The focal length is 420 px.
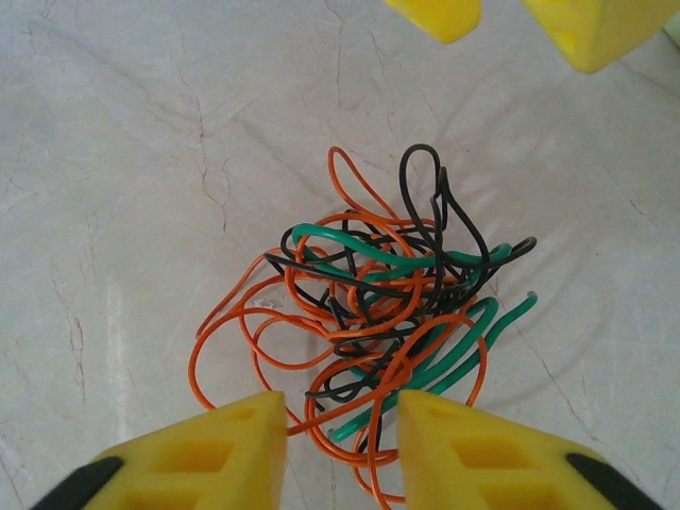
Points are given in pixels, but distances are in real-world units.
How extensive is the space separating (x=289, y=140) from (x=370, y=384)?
11.6 cm

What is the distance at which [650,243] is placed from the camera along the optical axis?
17.7cm

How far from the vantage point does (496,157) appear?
0.632 ft

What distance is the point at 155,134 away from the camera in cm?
19.4

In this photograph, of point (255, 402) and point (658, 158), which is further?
point (658, 158)

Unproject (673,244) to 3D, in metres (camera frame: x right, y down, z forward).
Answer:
(0.144, -0.005, 0.177)

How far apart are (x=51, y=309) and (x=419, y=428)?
152mm

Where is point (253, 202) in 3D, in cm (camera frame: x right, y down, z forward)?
(-3.5, -2.3, 18.1)

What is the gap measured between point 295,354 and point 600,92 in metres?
0.20

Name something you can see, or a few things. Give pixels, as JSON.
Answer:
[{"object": "cables", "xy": [373, 319]}]

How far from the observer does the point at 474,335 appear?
0.14m

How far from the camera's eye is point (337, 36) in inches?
8.72

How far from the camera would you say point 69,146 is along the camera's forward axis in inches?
7.49

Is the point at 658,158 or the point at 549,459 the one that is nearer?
the point at 549,459

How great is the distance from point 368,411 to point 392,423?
0.01 meters

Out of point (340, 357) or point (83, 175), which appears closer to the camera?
point (340, 357)

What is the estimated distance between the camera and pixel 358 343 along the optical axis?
0.14m

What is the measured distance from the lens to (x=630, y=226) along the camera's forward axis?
0.18 meters
